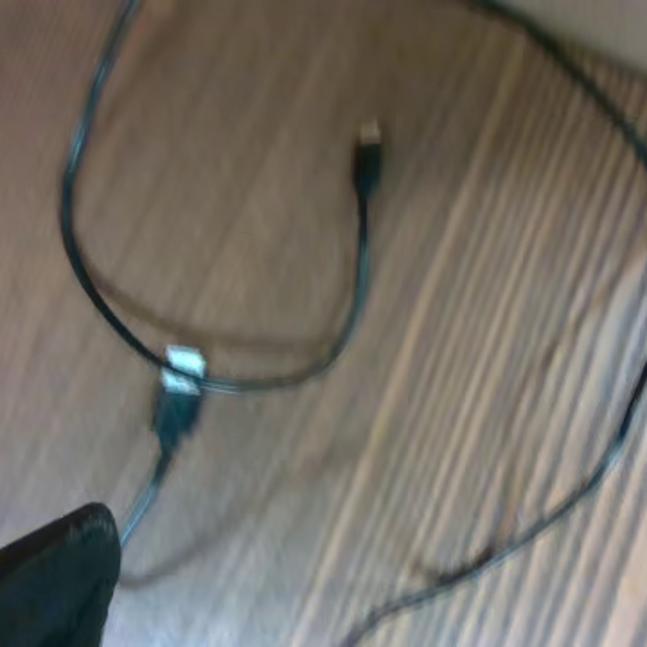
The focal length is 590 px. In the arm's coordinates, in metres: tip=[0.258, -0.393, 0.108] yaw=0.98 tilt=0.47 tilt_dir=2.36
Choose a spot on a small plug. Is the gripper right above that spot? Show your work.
Small plug: at (369, 141)
Going straight down, the gripper lands at: (372, 428)
Gap right in the picture ≈ -0.002 m
Gap up in the picture ≈ 0.103 m
Picture right, in the arm's axes = (cos(yaw), sin(yaw)) = (cos(0.98), sin(0.98)) = (0.557, 0.830)
Picture up, in the arm's axes = (-sin(yaw), cos(yaw)) = (-0.830, 0.557)
Move = gap right * picture right + gap up * picture up = -0.002 * (0.557, 0.830) + 0.103 * (-0.830, 0.557) = (-0.087, 0.056) m
New position = tip + move = (0.258, -0.393) + (-0.087, 0.056) = (0.171, -0.337) m
Distance to move = sqrt((-0.087)^2 + 0.056^2) = 0.103 m
Lined up (within 0.02 m)? 0.103 >= 0.02, so no
